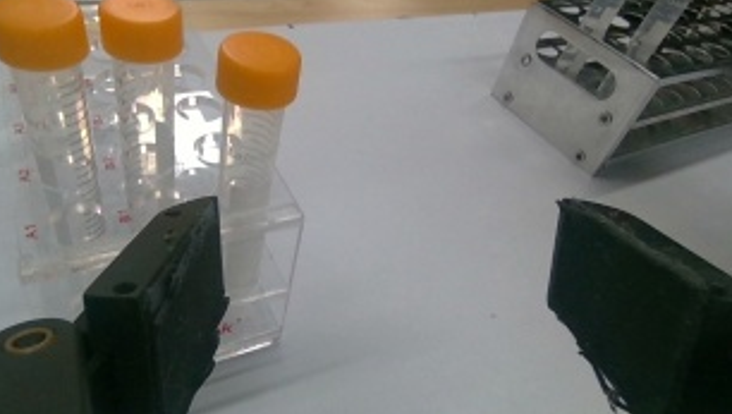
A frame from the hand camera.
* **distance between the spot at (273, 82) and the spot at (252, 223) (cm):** 5
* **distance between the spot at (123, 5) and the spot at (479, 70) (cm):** 34
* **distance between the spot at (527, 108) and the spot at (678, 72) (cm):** 9
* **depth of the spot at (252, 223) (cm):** 15
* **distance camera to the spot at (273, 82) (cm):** 13
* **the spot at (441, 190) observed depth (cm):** 30
